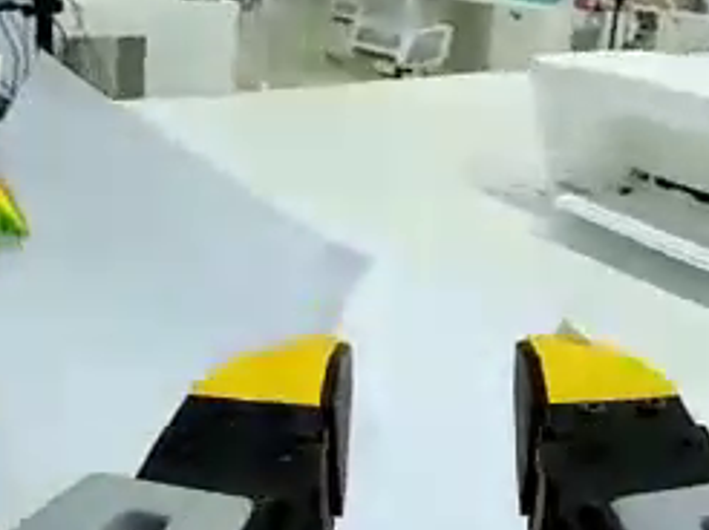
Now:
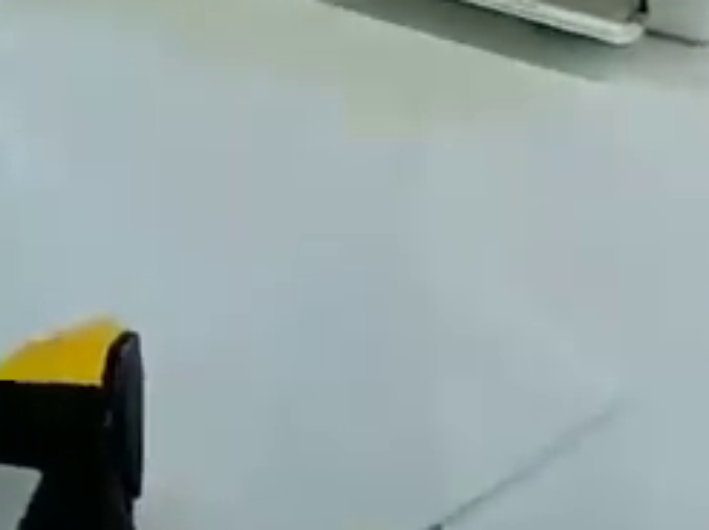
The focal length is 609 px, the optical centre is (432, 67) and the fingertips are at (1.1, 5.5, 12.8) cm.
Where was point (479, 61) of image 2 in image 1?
[696, 318]
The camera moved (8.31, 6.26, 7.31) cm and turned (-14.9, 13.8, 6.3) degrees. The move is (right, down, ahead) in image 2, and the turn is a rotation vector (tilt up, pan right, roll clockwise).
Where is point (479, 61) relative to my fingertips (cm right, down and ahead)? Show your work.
In image 1: (696, 318)
Lens distortion: too large to triangulate
Depth by eye ≈ 38.4 cm
Right of the camera = (x - centre x) × depth / focal length = (479 - 432) × 38.4 / 609 = 3.0 cm
Down from the camera = (y - centre y) × depth / focal length = (61 - 67) × 38.4 / 609 = -0.4 cm
From the fingertips = (right, down, depth) - fingertips = (3.0, -0.4, 38.4) - (1.1, 5.5, 12.8) = (1.9, -5.9, 25.6) cm
Would the fingertips close on that exact spot? no
